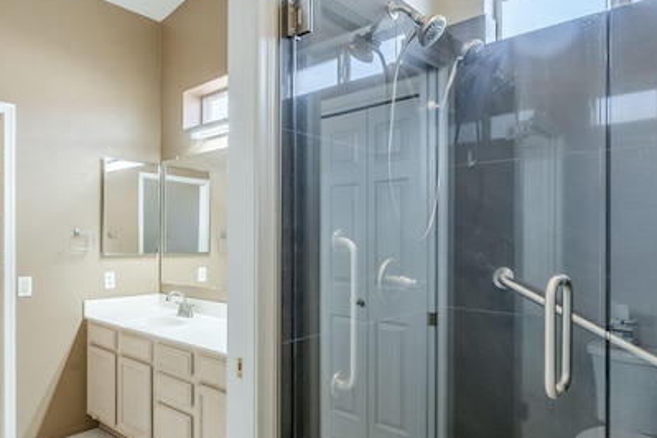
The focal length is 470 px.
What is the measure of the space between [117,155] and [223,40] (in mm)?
1130

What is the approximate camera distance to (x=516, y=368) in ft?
6.39

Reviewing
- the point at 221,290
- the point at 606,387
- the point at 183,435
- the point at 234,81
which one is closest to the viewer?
the point at 234,81

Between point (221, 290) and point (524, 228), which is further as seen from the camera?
point (221, 290)

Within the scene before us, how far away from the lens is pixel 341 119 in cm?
163

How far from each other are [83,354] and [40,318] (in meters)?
0.40

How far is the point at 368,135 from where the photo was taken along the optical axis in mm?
1747

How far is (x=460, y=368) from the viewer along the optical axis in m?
2.08

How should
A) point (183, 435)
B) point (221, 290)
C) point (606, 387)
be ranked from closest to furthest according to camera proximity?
1. point (606, 387)
2. point (183, 435)
3. point (221, 290)

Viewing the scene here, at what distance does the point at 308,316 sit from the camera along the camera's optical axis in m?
1.50

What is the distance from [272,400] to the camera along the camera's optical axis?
1.39m

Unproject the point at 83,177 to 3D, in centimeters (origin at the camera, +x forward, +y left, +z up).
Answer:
(314, 169, 28)

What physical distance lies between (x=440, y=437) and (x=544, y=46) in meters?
1.67

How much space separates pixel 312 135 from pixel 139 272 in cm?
243

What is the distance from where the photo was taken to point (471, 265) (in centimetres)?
205

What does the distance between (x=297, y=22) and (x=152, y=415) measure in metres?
2.24

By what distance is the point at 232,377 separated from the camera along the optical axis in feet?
4.63

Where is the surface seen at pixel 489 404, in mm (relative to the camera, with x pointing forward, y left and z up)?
(2004, -687, -797)

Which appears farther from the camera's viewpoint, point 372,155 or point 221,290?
point 221,290

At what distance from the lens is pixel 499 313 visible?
1983 mm

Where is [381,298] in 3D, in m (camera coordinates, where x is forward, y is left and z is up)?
(1.80, -0.20, -0.31)

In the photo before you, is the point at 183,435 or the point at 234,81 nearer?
the point at 234,81

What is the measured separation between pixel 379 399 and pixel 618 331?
0.91 metres
